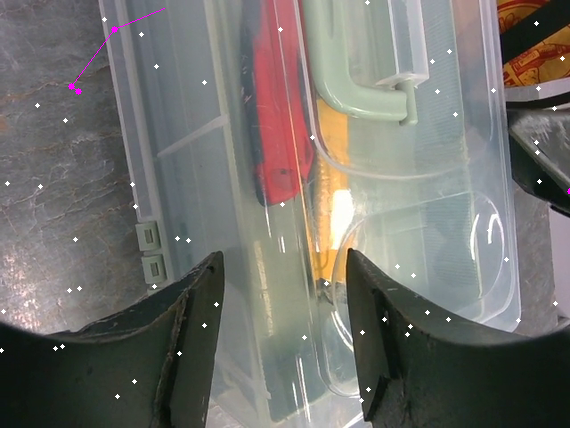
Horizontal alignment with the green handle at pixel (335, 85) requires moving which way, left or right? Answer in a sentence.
Relative to the end effector, the green handle at pixel (335, 85) falls on the right.

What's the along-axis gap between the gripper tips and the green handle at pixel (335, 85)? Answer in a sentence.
The fingertips would draw level with the green handle at pixel (335, 85) after a forward move of 5.3 centimeters.

